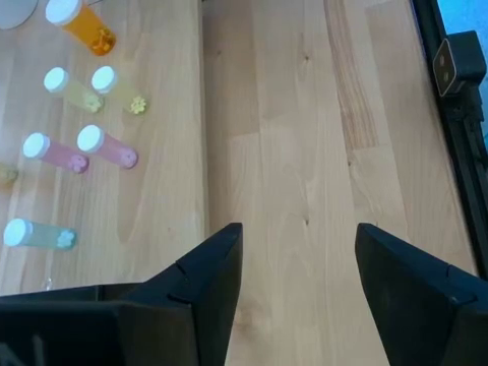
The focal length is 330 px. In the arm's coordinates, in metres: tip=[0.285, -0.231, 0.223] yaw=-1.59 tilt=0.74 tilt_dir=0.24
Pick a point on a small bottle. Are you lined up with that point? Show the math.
Small bottle: at (97, 142)
Spot straight below the gripper: (333, 286)
Offset right in the picture ≈ -0.208 m
Offset up in the picture ≈ 0.127 m
Picture right, in the arm's axes = (cos(yaw), sin(yaw)) = (cos(-1.59), sin(-1.59)) = (-0.019, -1.000)
Picture up, in the arm's axes = (-sin(yaw), cos(yaw)) = (1.000, -0.019)
Move = offset right * picture right + offset up * picture up = -0.208 * (-0.019, -1.000) + 0.127 * (1.000, -0.019) = (0.131, 0.206) m
Goal = tip + move = (0.285, -0.231) + (0.131, 0.206) = (0.416, -0.025) m
Length of the move = sqrt(0.131^2 + 0.206^2) = 0.244 m
Lined up (within 0.02 m)? 0.244 >= 0.02, so no
